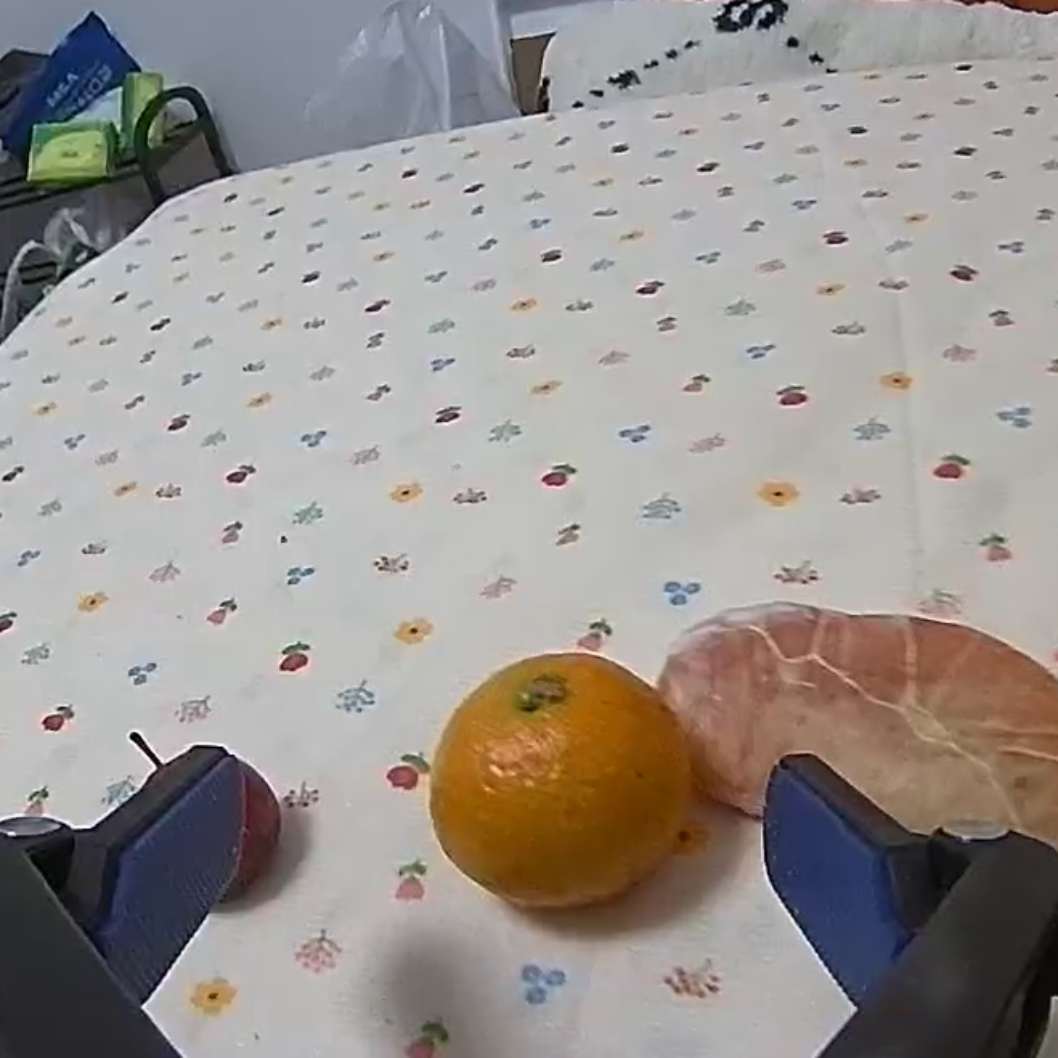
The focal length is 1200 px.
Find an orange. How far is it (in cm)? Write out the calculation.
Position in the image: (559, 768)
Edges: (429, 781), (689, 781)
Span in pixels = 689 − 429 = 260 px
Actual span ≈ 3.9 cm
Distance from the camera = focal length × actual span / span in pixels = 1200 × 3.9 / 260 = 18.0 cm
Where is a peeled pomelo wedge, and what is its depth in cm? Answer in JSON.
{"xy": [933, 716], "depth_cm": 16.8}
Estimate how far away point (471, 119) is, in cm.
156.8
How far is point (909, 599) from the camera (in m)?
0.21
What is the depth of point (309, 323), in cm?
37.7
